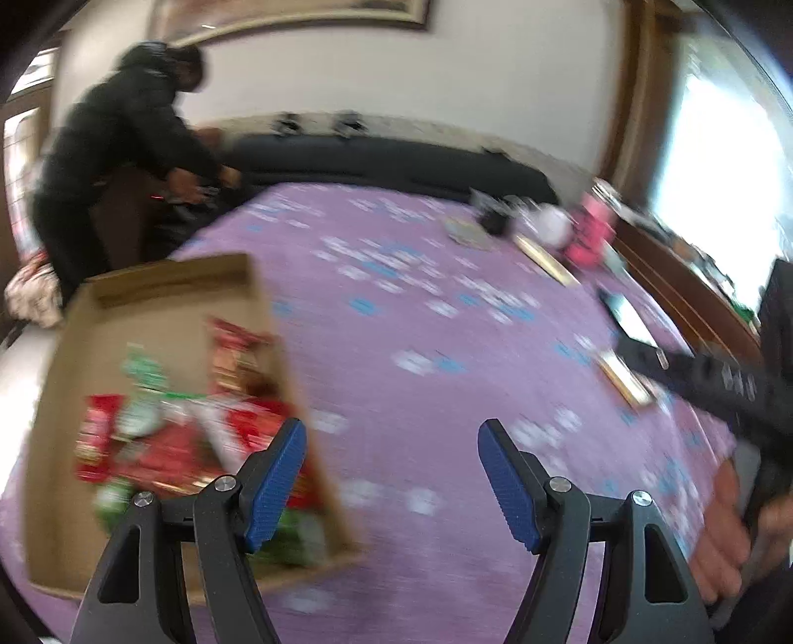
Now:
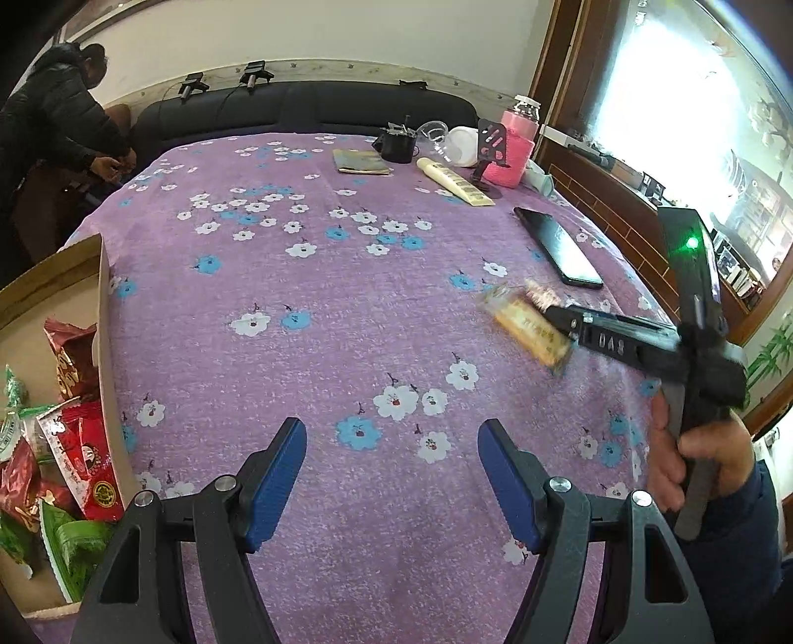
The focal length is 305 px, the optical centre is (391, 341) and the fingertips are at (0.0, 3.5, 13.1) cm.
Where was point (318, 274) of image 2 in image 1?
[461, 331]
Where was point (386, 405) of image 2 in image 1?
[520, 436]
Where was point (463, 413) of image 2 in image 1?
[571, 448]
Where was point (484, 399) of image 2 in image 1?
[584, 439]
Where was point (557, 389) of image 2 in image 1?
[634, 435]
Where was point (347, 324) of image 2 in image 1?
[490, 374]
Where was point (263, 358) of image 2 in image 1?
[432, 392]
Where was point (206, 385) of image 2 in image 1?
[384, 407]
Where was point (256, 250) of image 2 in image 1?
[404, 302]
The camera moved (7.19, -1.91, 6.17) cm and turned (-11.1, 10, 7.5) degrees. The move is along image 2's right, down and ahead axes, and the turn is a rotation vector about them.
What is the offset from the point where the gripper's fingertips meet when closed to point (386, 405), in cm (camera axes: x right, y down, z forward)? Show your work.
Same point in image 1: (520, 436)
Lens distortion: too large to triangulate
Estimated depth ≈ 17.6 cm
Right of the camera = (x − centre x) × depth ÷ focal length = (386 − 391) × 17.6 ÷ 305 = -0.3 cm
Down from the camera = (y − centre y) × depth ÷ focal length = (405 − 341) × 17.6 ÷ 305 = 3.7 cm
Offset = (right, down, depth) − fingertips = (-0.3, 3.7, 17.6) − (0.0, 3.5, 13.1) = (-0.3, 0.2, 4.5) cm
Between the fingers? no
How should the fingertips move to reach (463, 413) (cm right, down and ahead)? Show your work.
Same point in image 1: (571, 448)
Lens distortion: too large to triangulate
Estimated depth ≈ 18.1 cm
Right of the camera ≈ 4.4 cm
Down from the camera ≈ 4.4 cm
Offset = (right, down, depth) − fingertips = (4.4, 4.4, 18.1) − (0.0, 3.5, 13.1) = (4.4, 0.9, 5.0) cm
Between the fingers? no
